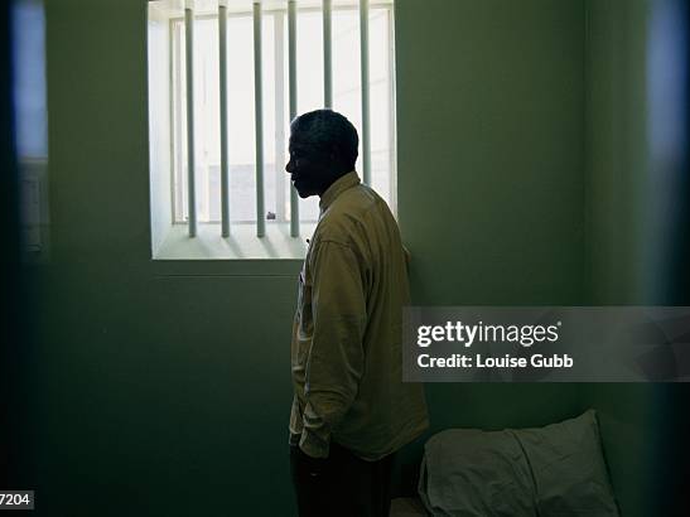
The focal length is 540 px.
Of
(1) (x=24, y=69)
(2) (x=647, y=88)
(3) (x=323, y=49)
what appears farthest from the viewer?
(3) (x=323, y=49)

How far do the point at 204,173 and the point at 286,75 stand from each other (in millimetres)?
517

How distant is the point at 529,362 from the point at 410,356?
0.69 m

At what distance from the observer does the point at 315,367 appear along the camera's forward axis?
3.67 ft

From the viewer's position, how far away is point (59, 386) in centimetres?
210

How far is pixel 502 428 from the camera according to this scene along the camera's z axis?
6.27 feet

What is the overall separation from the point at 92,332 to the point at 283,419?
83 cm

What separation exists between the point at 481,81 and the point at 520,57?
0.15 m

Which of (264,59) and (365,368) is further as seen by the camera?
(264,59)

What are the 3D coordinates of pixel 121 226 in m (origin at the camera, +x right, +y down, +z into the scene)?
(-0.87, -0.13, 2.08)

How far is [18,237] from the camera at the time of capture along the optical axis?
0.40 m

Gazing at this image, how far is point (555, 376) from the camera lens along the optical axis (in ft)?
6.22

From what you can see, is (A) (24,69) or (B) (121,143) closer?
(A) (24,69)

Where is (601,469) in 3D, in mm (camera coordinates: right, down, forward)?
(792, 654, 1684)

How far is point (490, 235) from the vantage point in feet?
6.24

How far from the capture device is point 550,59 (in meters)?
1.87

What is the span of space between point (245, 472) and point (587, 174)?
64.5 inches

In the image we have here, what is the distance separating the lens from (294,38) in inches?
80.4

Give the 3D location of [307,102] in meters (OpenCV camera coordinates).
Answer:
(-0.15, -0.60, 2.09)

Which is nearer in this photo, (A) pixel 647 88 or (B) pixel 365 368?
(B) pixel 365 368

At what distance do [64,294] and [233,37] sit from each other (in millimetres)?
1230

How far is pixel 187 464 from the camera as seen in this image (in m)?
2.06

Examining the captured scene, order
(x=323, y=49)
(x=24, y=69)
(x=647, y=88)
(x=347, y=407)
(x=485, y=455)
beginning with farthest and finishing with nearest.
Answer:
(x=323, y=49), (x=485, y=455), (x=647, y=88), (x=347, y=407), (x=24, y=69)
